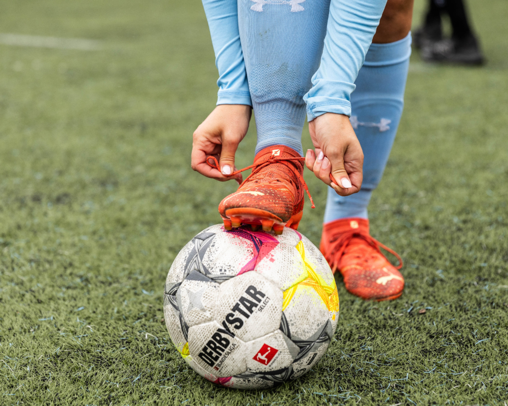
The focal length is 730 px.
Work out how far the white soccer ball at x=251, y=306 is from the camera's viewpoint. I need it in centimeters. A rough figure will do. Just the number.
92
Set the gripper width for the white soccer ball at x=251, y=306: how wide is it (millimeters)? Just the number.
222
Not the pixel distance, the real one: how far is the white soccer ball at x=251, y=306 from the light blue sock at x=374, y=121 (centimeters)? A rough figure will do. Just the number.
43
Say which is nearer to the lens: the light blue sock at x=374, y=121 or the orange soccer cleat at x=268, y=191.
orange soccer cleat
